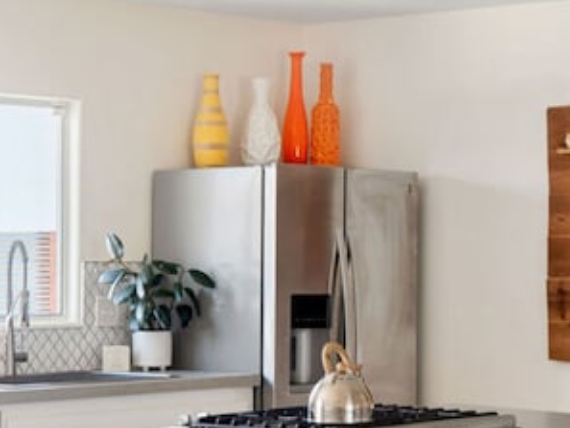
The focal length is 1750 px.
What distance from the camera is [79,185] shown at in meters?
6.97

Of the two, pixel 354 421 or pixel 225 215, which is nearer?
pixel 354 421

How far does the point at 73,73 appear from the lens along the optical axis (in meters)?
6.92

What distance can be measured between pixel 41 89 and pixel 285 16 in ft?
4.04

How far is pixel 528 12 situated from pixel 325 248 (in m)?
1.26

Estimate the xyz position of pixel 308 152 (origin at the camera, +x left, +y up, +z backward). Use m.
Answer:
(-0.10, 0.26, -7.48)

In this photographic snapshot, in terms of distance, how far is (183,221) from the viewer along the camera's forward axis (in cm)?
713

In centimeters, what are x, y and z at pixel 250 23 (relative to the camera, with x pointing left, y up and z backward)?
(15, 82, -762)

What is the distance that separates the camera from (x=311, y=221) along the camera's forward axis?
692 centimetres

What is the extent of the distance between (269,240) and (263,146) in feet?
2.04

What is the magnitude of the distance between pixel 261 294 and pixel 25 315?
92 cm

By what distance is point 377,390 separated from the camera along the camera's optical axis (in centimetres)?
715

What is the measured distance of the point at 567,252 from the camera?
694cm

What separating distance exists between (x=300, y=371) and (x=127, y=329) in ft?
2.43

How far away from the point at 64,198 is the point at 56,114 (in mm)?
338

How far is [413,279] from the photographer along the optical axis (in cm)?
731

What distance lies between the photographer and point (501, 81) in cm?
717

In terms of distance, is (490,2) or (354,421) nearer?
(354,421)

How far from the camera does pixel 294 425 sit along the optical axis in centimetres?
458

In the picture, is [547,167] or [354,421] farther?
[547,167]

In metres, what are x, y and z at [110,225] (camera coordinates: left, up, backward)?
(0.71, -0.05, -7.09)
